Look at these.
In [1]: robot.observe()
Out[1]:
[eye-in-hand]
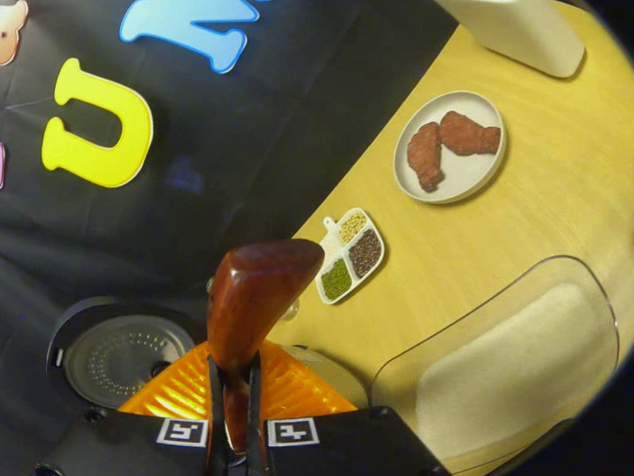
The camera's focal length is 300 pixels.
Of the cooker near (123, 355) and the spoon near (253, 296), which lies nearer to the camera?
spoon
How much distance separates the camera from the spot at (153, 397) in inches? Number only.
3.0
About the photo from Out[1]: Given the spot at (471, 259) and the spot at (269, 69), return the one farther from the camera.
spot at (269, 69)
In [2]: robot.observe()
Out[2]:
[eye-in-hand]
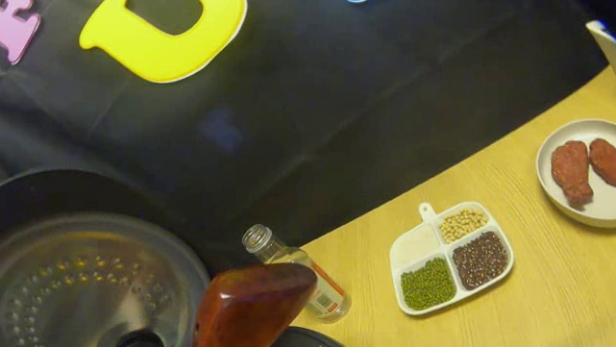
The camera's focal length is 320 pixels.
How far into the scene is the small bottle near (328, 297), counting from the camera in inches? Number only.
16.1
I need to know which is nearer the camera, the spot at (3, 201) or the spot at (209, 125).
spot at (3, 201)
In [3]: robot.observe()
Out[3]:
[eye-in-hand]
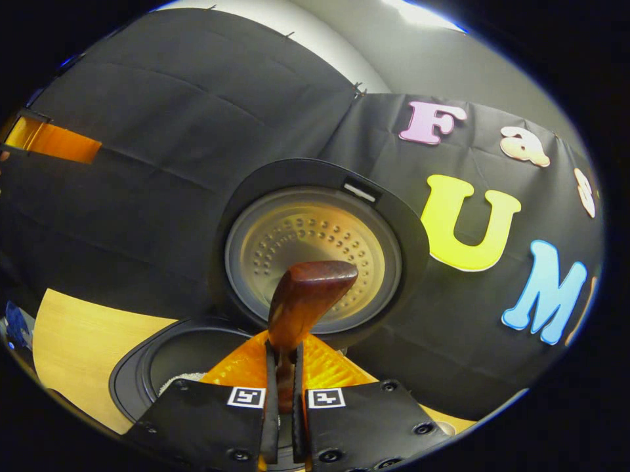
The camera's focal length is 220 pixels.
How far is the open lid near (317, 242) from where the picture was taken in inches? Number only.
8.0
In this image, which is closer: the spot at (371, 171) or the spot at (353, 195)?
spot at (353, 195)
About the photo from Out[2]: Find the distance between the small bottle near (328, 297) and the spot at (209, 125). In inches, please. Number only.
16.2
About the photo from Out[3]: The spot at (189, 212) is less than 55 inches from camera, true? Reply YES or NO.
YES.
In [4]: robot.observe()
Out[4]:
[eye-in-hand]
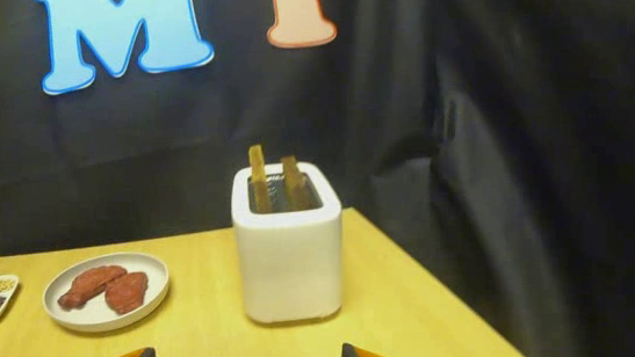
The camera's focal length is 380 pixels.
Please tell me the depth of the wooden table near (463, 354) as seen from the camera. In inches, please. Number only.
13.2
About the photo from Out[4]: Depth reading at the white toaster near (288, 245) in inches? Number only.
14.3
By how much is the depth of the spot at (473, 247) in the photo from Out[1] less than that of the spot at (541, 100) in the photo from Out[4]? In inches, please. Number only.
10.5
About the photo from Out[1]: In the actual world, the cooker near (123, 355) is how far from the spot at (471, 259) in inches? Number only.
18.5
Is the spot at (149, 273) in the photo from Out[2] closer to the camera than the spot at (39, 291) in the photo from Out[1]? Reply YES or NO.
YES.
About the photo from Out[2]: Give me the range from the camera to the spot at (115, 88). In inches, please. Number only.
21.2
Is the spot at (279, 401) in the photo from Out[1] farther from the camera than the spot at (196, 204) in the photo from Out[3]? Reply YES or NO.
NO.
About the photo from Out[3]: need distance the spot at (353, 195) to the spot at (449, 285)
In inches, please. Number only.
21.1
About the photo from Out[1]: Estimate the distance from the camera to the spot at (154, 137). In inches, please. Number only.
21.1
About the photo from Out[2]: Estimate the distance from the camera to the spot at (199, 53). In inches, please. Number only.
20.0
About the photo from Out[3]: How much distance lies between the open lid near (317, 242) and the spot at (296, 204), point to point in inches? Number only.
1.8
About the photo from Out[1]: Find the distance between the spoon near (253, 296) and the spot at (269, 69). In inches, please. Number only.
23.1
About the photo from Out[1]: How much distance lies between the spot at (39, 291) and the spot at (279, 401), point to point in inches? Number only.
44.2
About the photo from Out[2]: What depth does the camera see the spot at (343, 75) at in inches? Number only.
20.7
